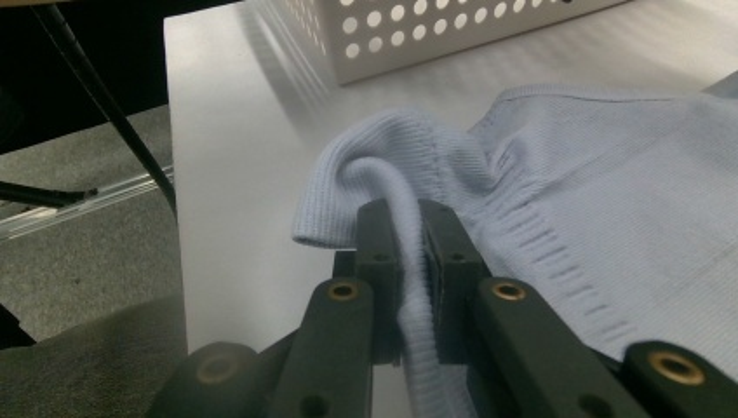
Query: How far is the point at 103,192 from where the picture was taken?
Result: In this image, the depth of the point at 103,192 is roughly 123.3 cm.
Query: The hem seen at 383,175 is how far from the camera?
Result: The depth of the hem seen at 383,175 is 12.1 cm.
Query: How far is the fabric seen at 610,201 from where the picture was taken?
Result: Seen from the camera, the fabric seen at 610,201 lies at a depth of 16.5 cm.
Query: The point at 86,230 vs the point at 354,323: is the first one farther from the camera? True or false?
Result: True.
